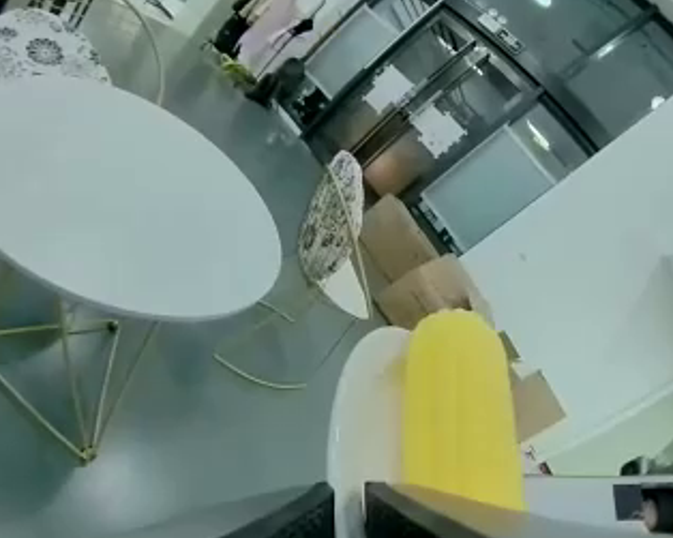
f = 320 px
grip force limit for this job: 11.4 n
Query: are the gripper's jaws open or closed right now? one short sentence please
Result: the jaws look nearly closed, with just a narrow gap between the tips.
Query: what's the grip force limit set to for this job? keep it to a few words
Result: 11.4 n
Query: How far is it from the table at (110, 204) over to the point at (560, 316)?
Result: About 343.9 cm.
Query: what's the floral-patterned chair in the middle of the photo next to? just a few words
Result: some cardboard boxes
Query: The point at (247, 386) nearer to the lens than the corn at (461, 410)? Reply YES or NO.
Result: NO
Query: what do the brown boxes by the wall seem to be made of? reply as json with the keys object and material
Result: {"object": "brown boxes", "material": "cardboard"}
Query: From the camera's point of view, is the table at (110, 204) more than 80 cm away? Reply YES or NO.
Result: NO
